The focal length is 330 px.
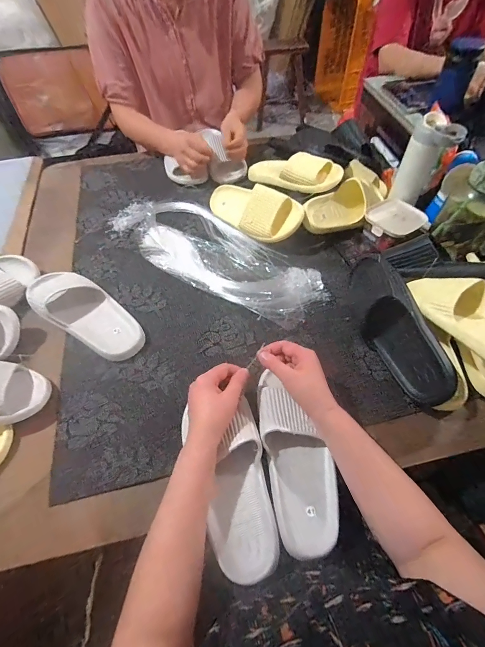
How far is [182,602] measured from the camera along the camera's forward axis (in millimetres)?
339

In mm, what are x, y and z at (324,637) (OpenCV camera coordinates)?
(66, 250, 257)

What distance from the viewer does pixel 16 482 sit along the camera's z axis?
0.489 metres

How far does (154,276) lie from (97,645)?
1.910ft

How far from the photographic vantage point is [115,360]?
58.7 cm

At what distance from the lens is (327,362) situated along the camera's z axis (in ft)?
1.917

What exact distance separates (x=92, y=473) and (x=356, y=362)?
18.06 inches

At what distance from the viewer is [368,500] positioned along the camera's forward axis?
1.363ft

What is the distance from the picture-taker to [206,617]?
0.379 meters

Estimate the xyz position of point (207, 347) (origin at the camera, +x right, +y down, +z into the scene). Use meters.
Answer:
(-0.064, 0.045, 0.605)

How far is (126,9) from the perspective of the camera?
819 millimetres

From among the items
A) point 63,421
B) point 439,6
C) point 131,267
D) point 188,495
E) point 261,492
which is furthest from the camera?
point 439,6

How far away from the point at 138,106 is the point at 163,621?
3.688ft

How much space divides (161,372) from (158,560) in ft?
0.928

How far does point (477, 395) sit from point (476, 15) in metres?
1.249

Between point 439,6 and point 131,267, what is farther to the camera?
point 439,6

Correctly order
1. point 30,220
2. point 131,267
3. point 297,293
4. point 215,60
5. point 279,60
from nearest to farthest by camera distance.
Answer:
point 297,293 → point 131,267 → point 30,220 → point 215,60 → point 279,60

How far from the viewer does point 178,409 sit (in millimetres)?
530

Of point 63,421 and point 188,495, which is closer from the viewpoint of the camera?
point 188,495

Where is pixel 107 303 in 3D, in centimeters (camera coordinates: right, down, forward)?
(-25.6, -3.9, 63.3)

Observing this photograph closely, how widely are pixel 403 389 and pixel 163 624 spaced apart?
439mm

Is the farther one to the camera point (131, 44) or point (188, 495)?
point (131, 44)

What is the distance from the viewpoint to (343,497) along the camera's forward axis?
1.556ft
